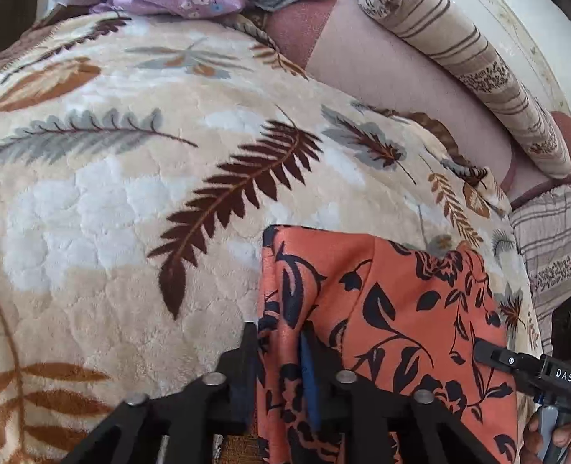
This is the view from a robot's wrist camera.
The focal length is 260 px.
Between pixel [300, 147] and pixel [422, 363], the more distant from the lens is pixel [300, 147].
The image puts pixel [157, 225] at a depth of 0.136 m.
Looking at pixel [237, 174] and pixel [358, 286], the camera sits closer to pixel [358, 286].
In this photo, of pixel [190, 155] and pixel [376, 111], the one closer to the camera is pixel [190, 155].
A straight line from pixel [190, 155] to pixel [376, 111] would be 0.413 m long.
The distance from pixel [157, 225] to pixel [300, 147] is 0.152 m.
